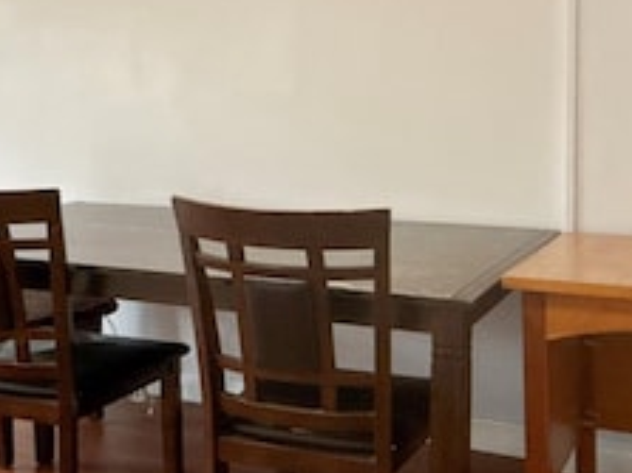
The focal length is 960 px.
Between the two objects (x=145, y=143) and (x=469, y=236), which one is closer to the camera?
(x=469, y=236)

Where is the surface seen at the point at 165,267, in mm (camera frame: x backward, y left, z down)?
(-2374, 371, 71)

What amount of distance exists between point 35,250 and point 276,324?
743mm

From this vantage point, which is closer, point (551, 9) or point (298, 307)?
point (298, 307)

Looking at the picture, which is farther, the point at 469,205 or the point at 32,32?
the point at 32,32

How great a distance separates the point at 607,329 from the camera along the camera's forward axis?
7.10 feet

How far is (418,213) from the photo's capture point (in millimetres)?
3203

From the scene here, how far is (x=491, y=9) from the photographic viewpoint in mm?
2987

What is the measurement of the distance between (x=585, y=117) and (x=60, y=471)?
1.76m

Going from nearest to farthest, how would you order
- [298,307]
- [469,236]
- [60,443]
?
[298,307] < [60,443] < [469,236]

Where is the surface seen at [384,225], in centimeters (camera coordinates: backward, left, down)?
(-192, -13, -3)

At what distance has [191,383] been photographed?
359 centimetres

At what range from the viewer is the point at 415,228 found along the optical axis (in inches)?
119

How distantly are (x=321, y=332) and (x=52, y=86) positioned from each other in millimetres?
2227

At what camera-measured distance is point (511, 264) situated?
2.39 meters

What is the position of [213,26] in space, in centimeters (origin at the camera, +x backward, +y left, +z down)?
(-345, 38, -77)

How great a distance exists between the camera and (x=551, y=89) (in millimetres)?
2941

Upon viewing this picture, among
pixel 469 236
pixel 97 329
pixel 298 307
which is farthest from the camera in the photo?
pixel 97 329

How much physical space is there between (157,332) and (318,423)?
1.71 metres

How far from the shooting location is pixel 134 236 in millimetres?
2852

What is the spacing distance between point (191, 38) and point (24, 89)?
0.83 metres

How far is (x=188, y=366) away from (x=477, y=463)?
1.12m

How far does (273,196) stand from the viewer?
3.44 metres
